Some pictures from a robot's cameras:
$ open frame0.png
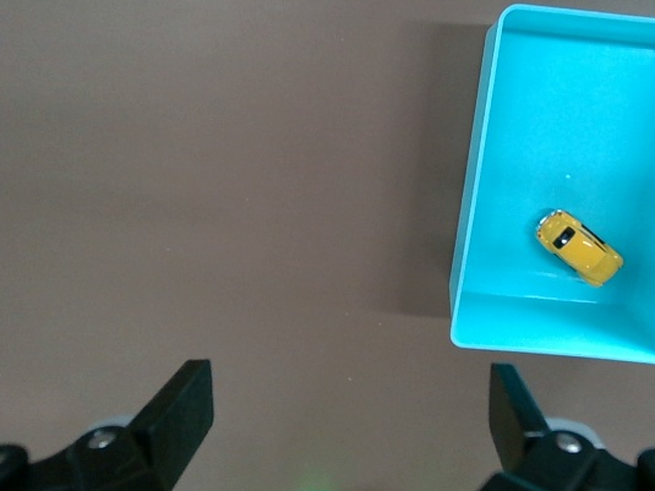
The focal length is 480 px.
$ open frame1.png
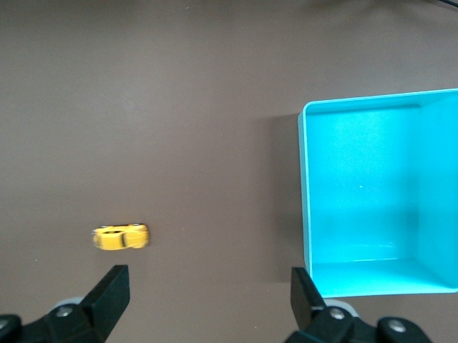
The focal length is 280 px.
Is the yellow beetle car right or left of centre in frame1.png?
Left
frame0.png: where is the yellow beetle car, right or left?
Right
